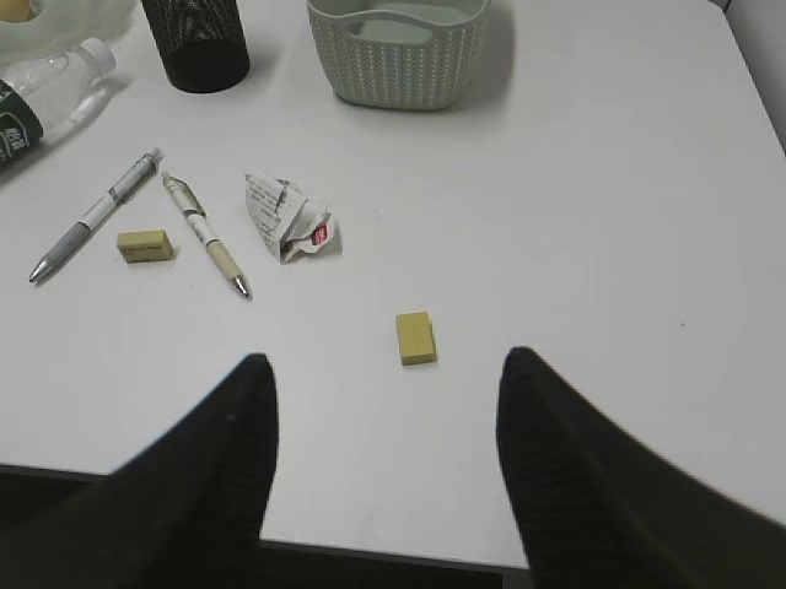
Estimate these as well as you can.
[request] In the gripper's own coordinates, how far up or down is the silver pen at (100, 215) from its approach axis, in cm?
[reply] down 7.7 cm
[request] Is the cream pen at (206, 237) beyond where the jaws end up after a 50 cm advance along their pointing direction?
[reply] no
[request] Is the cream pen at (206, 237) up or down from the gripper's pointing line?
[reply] down
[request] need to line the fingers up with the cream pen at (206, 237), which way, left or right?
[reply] left
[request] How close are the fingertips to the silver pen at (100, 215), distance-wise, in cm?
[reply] roughly 40.6 cm
